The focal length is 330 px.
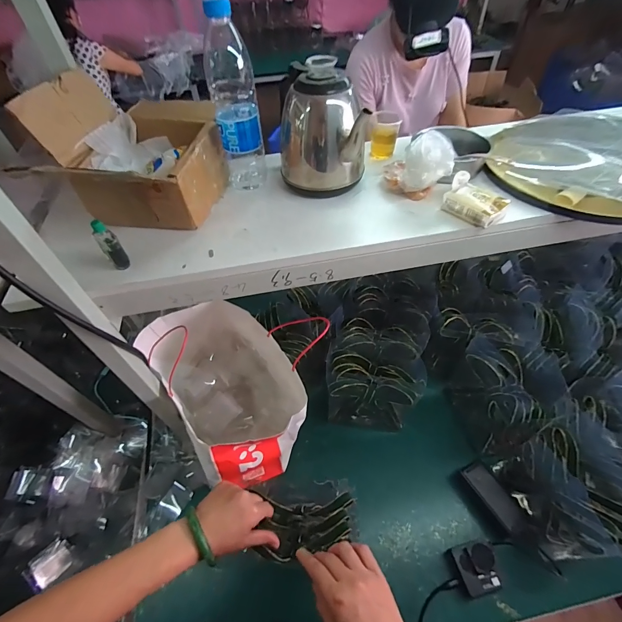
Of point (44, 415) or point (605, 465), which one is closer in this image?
point (605, 465)

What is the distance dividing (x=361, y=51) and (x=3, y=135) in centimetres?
97.6

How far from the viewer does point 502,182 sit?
539 mm

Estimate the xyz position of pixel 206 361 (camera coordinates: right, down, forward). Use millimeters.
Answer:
(-261, 126, 808)

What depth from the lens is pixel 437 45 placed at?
0.858 meters

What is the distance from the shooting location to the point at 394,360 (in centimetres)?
74.8

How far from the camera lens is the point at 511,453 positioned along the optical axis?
2.228 ft

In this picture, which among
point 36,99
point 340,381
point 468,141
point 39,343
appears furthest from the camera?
point 39,343

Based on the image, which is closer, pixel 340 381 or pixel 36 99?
pixel 36 99

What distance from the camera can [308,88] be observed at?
46.8cm

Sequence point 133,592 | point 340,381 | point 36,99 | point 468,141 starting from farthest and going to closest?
point 340,381 → point 468,141 → point 36,99 → point 133,592

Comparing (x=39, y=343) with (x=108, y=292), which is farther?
(x=39, y=343)

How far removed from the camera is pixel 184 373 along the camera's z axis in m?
0.780

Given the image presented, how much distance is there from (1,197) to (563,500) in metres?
0.867

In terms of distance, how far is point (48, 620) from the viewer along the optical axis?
0.930ft

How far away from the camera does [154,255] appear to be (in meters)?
0.452

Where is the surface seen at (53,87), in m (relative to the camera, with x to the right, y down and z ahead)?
(-0.344, -0.296, 0.452)

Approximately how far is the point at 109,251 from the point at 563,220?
0.642 meters

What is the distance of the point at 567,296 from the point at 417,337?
1.192ft

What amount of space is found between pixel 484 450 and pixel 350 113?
0.695 metres

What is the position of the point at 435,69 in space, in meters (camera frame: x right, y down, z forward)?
(0.394, -0.763, 1.081)

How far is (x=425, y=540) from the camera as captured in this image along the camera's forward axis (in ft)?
2.004

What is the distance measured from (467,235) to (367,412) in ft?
1.525
